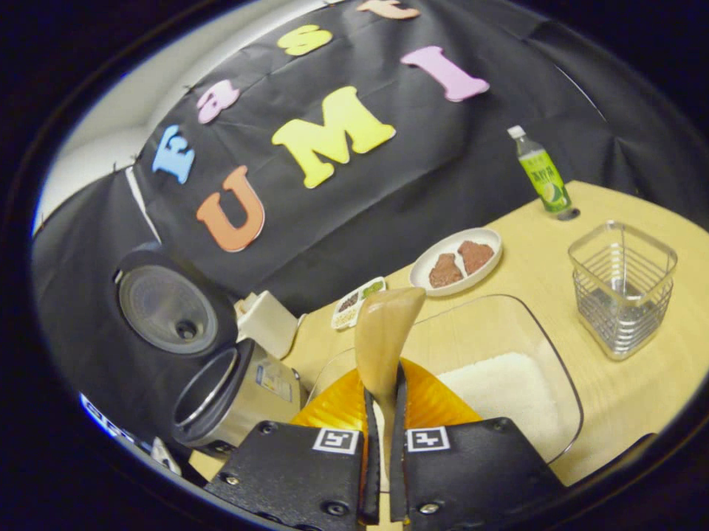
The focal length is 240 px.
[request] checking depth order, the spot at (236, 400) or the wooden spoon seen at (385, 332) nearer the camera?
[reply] The wooden spoon seen at (385, 332) is closer to the camera.
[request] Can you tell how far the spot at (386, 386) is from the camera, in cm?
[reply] 9.9 cm, roughly.
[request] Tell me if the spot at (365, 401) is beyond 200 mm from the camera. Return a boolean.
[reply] False
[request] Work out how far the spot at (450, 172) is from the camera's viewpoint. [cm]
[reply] It's roughly 65.6 cm from the lens.
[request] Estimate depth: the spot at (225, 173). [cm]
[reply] Roughly 77.1 cm.
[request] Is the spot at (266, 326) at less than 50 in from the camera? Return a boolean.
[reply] True
